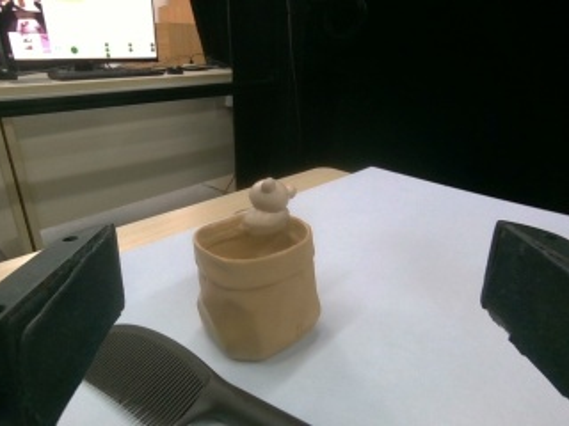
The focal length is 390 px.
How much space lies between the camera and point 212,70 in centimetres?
189.8

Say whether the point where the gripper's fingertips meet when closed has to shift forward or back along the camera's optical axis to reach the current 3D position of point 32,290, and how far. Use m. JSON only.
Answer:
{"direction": "back", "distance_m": 0.054}

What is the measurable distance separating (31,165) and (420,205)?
1276 mm

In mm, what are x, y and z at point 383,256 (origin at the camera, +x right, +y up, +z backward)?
(95, -42, -380)

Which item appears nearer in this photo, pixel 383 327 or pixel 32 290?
pixel 32 290

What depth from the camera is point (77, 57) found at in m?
1.488

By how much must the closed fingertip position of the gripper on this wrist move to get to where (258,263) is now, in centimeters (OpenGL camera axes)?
(-1.8, -2.1, -10.4)

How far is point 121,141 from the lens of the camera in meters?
1.435

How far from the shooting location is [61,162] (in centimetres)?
131.2

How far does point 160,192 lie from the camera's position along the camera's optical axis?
1.625 m

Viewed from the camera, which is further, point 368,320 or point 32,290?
point 368,320

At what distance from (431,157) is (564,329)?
3.858ft

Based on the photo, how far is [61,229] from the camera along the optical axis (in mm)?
1381

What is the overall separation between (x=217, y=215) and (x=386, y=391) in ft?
1.079

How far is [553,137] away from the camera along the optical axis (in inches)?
36.37

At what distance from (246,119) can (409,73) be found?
23.65 inches

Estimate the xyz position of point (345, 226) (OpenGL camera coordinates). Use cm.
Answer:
(6.8, -1.5, -44.0)

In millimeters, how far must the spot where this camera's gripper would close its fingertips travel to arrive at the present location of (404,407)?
165

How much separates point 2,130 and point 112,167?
380 mm

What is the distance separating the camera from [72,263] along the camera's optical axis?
7.1 centimetres

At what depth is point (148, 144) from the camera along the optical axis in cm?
151.3

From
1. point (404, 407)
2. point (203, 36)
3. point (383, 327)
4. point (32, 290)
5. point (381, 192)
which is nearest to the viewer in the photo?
point (32, 290)

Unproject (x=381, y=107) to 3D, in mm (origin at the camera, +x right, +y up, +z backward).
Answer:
(308, 339, -1251)

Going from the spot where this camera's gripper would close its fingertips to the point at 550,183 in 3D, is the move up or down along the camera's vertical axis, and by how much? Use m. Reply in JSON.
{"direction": "up", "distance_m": 0.078}

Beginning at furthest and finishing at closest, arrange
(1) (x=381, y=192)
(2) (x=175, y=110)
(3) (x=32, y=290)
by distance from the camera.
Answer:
(2) (x=175, y=110), (1) (x=381, y=192), (3) (x=32, y=290)

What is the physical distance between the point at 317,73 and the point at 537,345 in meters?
1.440

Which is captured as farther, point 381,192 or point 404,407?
point 381,192
